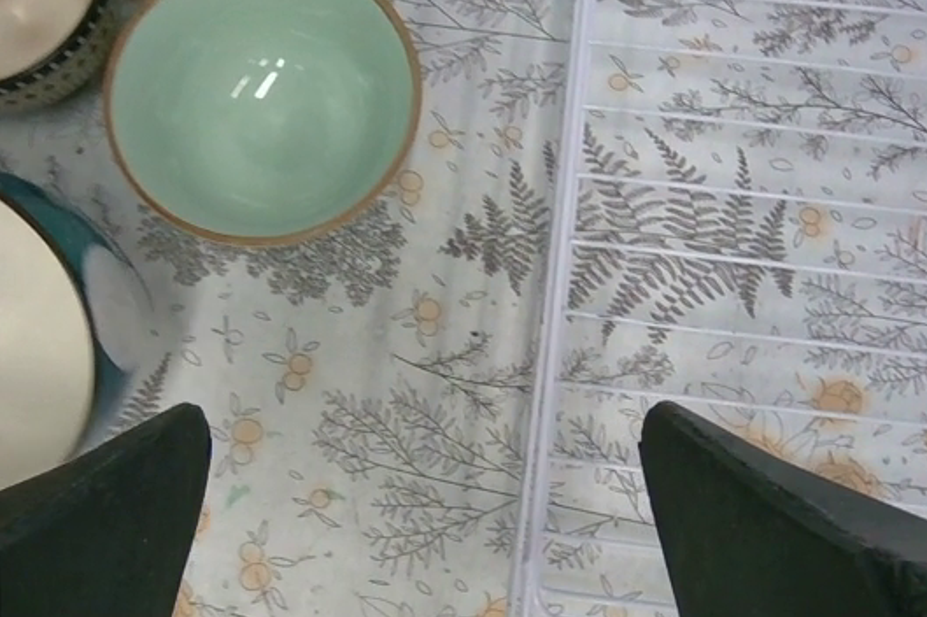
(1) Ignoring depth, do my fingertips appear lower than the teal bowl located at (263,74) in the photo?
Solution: Yep.
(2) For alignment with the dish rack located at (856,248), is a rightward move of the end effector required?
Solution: Yep
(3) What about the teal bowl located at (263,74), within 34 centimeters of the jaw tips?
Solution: Yep
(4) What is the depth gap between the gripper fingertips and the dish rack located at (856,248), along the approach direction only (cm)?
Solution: Approx. 16.3 centimeters.
